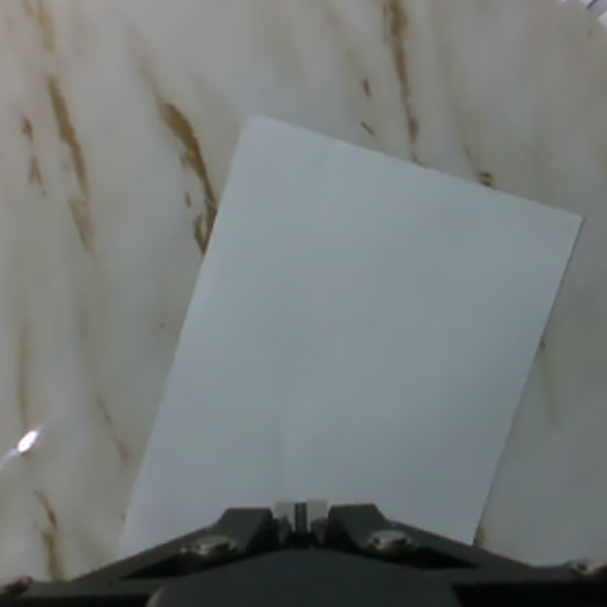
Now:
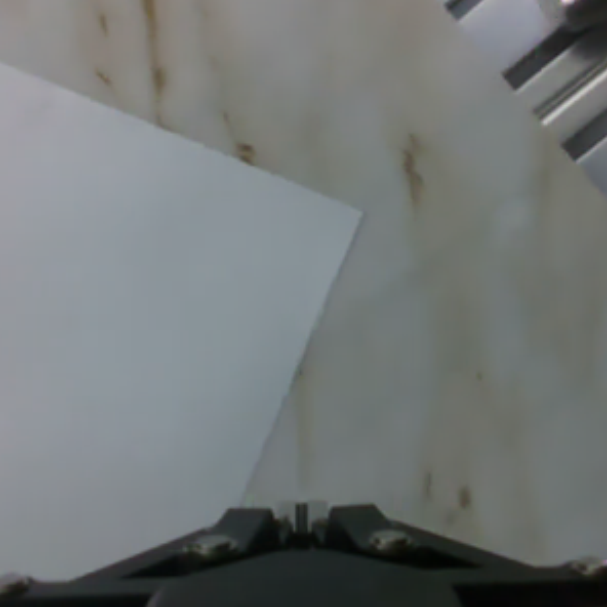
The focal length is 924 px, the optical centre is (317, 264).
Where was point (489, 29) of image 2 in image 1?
out of view
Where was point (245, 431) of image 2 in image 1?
[500, 390]
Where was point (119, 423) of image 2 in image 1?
[400, 392]
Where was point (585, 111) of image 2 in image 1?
out of view
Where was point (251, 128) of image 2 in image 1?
[489, 159]
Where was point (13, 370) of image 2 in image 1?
[311, 359]
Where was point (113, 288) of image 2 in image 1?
[388, 289]
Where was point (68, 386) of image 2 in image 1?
[357, 368]
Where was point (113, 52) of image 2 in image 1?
[376, 109]
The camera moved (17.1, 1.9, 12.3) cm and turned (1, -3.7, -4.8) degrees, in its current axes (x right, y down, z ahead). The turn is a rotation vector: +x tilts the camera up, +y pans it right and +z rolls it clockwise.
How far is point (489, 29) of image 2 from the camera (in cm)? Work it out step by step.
In image 1: out of view, so can't triangulate
Depth ≈ 39.9 cm
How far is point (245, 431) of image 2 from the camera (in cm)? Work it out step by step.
In image 1: (500, 390)
Lens distortion: small
With the camera's turn undone = (500, 390) rotated by (-1, 3.7, 4.8) degrees = (551, 426)
Parallax in x = 551 - 245 = 306 px
Pixels from centre = 551 - 317 = 234 px
Depth = (focal length * move right - pixels from centre * move ahead) / parallax = (924 * 17.1 - 234 * 12.3) / 306 = (15800.4 - 2878.2) / 306 = 12922.2 / 306 = 42.2 cm
